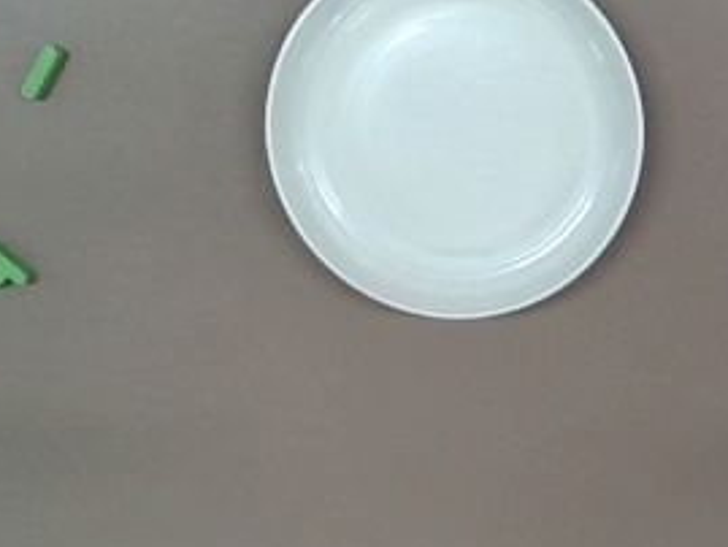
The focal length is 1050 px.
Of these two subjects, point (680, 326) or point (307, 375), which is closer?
point (680, 326)

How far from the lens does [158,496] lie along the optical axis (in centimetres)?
66.2

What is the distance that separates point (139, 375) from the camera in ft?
2.118

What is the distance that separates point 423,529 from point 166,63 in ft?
1.001

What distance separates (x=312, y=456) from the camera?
639mm

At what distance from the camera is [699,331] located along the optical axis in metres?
0.580

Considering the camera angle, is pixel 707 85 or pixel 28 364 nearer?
pixel 707 85

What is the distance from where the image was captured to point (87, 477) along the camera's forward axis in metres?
0.667

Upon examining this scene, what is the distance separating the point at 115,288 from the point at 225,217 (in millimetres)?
78

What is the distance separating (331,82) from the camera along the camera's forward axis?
57.9 centimetres

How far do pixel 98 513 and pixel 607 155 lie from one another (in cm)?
37.4

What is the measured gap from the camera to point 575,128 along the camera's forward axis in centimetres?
56.4

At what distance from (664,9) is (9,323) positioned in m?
0.412

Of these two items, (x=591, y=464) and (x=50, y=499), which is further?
(x=50, y=499)

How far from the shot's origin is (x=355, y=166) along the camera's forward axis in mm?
589

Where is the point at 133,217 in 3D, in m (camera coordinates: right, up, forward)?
(-0.125, 0.031, 0.624)

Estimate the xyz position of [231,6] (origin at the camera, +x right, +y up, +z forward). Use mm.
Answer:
(-68, 142, 586)

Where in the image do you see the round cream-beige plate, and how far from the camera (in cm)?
[458, 131], 57.6 cm
